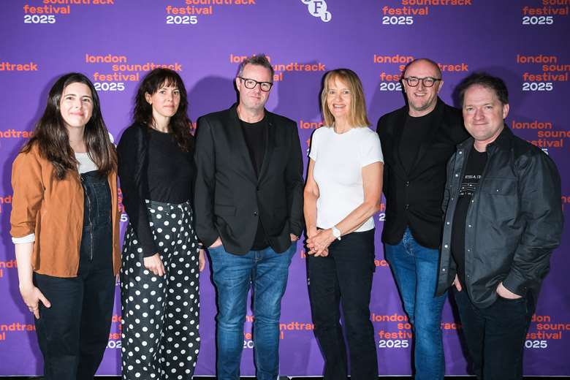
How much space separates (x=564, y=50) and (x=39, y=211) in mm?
3692

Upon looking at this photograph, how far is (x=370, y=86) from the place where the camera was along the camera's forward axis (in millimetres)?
3240

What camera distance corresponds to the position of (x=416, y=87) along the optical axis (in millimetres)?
2543

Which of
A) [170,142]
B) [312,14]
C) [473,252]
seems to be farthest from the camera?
[312,14]

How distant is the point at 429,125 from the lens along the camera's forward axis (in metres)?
2.58

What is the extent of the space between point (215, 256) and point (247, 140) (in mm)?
731

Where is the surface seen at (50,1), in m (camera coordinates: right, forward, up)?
(-1.73, 3.12, 1.39)

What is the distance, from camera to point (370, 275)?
2523 mm

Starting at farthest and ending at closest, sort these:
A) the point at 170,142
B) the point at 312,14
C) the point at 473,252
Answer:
the point at 312,14 → the point at 170,142 → the point at 473,252

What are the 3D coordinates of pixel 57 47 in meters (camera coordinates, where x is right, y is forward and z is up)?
(-1.69, 3.16, 1.05)

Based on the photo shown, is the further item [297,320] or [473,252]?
[297,320]

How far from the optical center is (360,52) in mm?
3211

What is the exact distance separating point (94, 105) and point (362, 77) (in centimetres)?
190

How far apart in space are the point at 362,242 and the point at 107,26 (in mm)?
2429

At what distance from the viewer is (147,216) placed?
2.29 meters

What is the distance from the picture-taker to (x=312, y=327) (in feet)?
11.0

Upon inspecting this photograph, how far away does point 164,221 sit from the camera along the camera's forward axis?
7.75ft

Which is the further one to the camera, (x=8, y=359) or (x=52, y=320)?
(x=8, y=359)

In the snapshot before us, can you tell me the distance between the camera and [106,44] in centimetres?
316

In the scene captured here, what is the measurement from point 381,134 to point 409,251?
2.56 ft

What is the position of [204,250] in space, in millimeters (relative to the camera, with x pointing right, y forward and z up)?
(-616, 3275, -464)

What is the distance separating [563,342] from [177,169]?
3.22m

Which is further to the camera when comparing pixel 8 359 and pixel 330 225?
pixel 8 359
